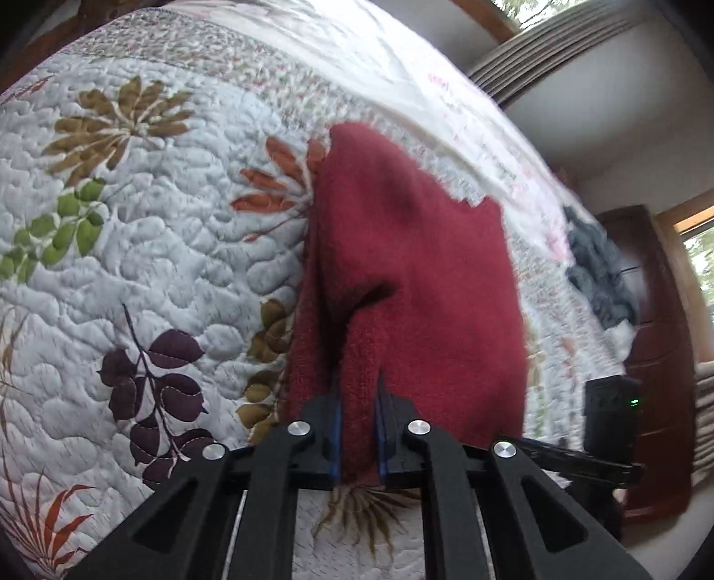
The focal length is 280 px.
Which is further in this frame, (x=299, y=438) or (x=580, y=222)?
(x=580, y=222)

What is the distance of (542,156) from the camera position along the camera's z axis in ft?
4.777

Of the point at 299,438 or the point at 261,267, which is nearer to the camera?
the point at 299,438

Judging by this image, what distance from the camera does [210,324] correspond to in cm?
13.4

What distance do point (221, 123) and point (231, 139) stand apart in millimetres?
20

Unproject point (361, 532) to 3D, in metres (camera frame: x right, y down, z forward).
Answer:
(0.003, 0.163, 0.135)

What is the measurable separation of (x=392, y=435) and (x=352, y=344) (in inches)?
2.15

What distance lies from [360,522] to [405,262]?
7.12 inches

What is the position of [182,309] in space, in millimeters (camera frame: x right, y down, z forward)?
(-90, 9, 124)

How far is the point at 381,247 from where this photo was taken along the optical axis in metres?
0.173

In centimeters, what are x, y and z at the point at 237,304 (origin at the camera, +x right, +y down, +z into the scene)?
(-6.8, 0.8, 14.9)

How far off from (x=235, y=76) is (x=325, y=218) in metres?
0.210

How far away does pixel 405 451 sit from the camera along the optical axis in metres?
0.071

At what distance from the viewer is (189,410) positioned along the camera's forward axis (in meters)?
0.106

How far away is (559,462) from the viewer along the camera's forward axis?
0.141 meters

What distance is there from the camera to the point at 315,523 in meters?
0.123

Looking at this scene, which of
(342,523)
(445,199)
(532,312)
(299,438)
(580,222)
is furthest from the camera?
(580,222)

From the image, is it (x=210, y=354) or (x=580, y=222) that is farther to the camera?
(x=580, y=222)

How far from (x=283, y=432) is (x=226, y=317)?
0.089 meters

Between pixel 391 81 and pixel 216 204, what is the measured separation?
0.493m

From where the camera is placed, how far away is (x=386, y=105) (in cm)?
37.0

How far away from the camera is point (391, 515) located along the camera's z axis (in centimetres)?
15.2

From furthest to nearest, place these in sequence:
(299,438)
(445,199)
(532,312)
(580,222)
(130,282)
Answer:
1. (580,222)
2. (532,312)
3. (445,199)
4. (130,282)
5. (299,438)
